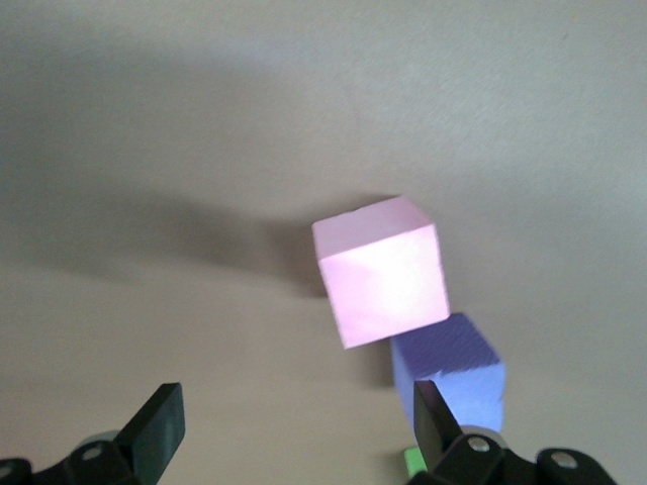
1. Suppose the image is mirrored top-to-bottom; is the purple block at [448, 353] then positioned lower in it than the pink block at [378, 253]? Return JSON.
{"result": "no"}
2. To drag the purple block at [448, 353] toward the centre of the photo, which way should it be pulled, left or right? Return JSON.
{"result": "left"}
